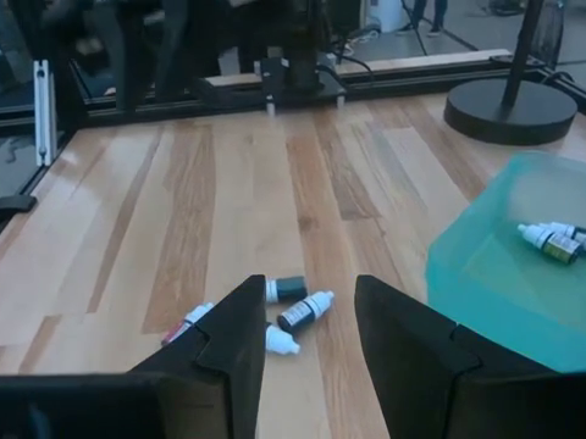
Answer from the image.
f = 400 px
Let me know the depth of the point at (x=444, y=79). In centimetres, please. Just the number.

63.1

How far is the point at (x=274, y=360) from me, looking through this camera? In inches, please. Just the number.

11.0

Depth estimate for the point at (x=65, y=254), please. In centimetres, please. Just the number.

37.7

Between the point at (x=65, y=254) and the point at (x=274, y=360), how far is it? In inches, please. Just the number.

9.5

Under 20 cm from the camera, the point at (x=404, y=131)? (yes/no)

no

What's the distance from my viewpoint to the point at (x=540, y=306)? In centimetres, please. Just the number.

30.4

